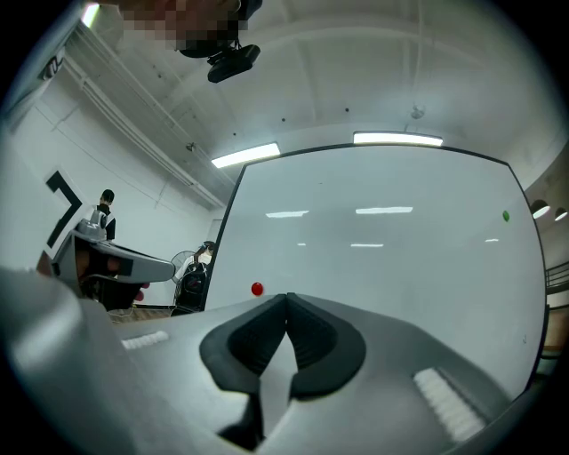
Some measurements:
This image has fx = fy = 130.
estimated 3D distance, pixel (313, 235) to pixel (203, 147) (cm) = 354
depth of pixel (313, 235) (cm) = 30
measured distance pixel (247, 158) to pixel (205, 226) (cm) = 215
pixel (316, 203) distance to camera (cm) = 32
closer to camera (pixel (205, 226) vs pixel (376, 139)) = pixel (376, 139)
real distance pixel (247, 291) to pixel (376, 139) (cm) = 187
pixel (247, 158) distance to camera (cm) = 181
